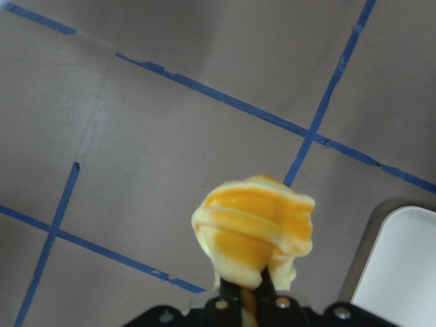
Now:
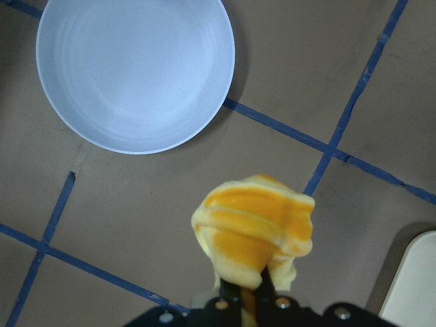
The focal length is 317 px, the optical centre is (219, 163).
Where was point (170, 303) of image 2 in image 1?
[170, 278]
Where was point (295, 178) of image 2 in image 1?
[279, 162]
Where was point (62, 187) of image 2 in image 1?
[68, 176]
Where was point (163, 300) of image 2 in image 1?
[163, 274]
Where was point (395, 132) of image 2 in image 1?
[370, 116]
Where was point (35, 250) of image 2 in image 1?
[47, 233]
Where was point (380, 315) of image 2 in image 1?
[360, 284]
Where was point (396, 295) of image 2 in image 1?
[374, 265]
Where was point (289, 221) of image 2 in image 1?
moved
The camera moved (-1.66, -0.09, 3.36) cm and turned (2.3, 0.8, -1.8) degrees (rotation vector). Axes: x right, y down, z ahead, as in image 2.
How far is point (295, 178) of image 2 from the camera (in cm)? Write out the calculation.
Match in image 1: (279, 162)
Lens distortion: small
With the camera's turn undone = (279, 162) rotated by (-2.3, -0.8, 1.8) degrees = (274, 177)
Parallax in x = 274 - 295 = -21 px
Pixels from centre = 274 - 219 = 55 px
Depth = (focal length × move right - pixels from centre × move ahead) / parallax = (317 × (-1.66) - 55 × 3.36) / (-21) = (-526.22 - 184.8) / (-21) = -711.02 / (-21) = 33.9 cm
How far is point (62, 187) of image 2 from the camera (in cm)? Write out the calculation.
Match in image 1: (68, 176)
Lens distortion: small
With the camera's turn undone = (68, 176) rotated by (-2.3, -0.8, 1.8) degrees = (62, 184)
Parallax in y = 184 - 187 = -3 px, too small to triangulate
Depth by eye ≈ 35.3 cm
